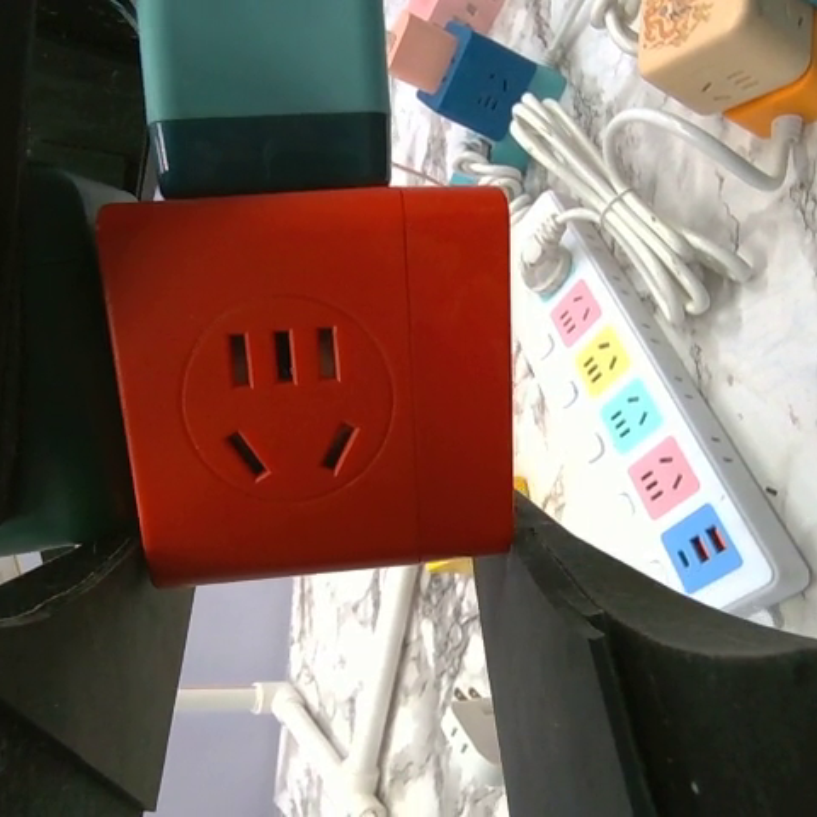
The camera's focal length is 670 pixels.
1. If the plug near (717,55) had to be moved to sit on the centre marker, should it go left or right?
Left
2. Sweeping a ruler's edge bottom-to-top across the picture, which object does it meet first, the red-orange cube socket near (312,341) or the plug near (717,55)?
The red-orange cube socket
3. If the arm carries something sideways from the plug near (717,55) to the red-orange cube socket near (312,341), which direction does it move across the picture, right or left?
Left
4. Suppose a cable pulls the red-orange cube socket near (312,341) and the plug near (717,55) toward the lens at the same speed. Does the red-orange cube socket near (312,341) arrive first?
Yes
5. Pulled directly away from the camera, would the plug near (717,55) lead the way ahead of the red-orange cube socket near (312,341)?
Yes
